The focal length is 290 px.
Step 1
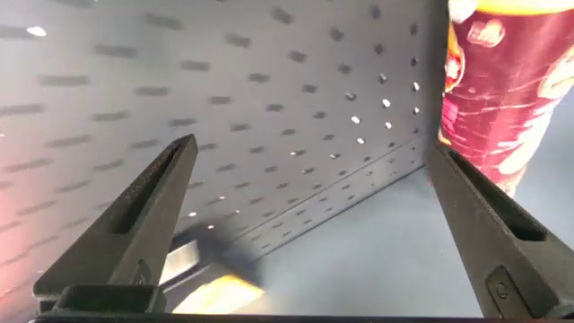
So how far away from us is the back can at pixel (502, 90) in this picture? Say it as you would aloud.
Sixteen centimetres.

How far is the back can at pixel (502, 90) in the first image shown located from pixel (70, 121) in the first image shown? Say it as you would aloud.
Twenty-two centimetres.

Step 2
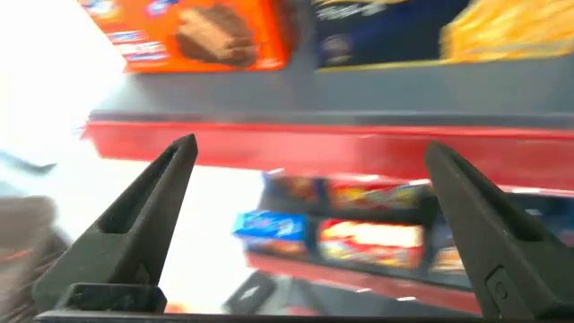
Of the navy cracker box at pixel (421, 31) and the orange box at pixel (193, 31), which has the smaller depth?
The navy cracker box.

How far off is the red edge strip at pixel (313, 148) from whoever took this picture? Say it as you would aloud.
Twenty-one centimetres.

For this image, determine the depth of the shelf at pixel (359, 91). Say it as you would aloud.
Twenty centimetres.

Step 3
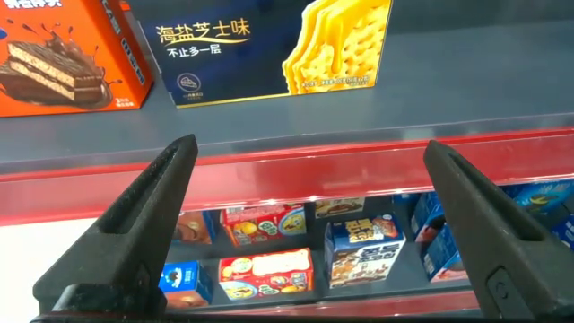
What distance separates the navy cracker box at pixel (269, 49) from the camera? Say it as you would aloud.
Twenty centimetres.

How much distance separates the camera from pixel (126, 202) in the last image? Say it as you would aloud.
Nine centimetres.

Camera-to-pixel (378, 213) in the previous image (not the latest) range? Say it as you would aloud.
Fifty-four centimetres.

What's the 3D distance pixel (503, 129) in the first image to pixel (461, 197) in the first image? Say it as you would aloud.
Eleven centimetres.

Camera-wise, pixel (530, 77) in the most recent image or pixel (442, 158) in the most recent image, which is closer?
Pixel (442, 158) in the most recent image.

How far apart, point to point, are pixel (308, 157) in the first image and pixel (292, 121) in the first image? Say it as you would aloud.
Four centimetres.

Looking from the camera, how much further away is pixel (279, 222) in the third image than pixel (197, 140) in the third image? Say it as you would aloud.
Thirty-two centimetres.

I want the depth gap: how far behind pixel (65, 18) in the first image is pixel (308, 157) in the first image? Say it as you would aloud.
Eleven centimetres.

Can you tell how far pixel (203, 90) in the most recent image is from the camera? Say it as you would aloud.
Twenty-one centimetres.

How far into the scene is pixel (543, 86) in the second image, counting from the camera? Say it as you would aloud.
Seventeen centimetres.

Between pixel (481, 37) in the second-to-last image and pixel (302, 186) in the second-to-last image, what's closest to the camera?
Pixel (481, 37) in the second-to-last image.

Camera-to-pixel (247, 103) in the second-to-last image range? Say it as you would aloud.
Twenty-two centimetres.

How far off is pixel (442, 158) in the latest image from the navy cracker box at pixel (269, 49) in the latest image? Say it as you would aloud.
Thirteen centimetres.

